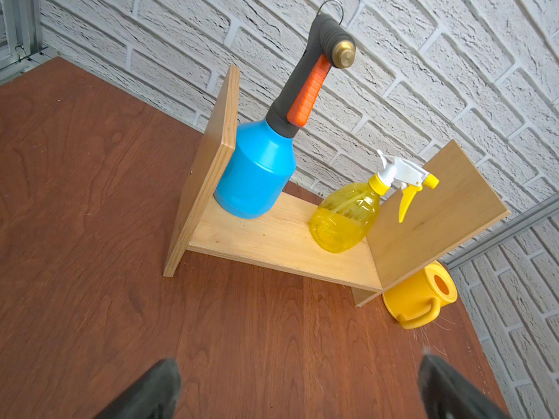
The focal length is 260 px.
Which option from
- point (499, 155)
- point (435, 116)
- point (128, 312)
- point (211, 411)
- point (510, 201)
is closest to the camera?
point (211, 411)

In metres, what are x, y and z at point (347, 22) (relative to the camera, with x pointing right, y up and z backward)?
(0.120, 0.304, -0.454)

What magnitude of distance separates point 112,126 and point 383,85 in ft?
1.660

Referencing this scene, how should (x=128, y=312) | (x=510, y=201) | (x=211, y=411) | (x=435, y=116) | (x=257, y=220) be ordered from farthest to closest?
(x=510, y=201) → (x=435, y=116) → (x=257, y=220) → (x=128, y=312) → (x=211, y=411)

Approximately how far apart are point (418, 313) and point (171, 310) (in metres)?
0.453

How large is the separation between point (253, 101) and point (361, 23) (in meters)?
0.244

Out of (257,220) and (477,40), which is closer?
(257,220)

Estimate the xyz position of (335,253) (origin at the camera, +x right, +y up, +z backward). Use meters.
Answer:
(0.098, -0.073, -0.438)

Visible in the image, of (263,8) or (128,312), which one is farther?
(263,8)

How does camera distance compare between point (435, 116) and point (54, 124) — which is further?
point (435, 116)

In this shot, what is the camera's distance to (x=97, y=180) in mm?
399

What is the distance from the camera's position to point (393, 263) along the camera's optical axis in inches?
17.72

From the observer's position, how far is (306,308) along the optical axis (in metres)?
0.441

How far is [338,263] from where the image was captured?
427 millimetres

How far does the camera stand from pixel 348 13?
1.461ft

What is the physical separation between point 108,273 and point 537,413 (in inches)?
35.80

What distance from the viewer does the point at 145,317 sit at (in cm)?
32.2

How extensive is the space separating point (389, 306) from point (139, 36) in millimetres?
699

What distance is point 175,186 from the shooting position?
459 millimetres

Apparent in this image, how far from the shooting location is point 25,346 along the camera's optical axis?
262 millimetres

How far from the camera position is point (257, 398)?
12.71 inches

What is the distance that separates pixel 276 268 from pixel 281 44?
1.252 feet

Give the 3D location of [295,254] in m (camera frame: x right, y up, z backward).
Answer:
(0.025, -0.066, -0.393)
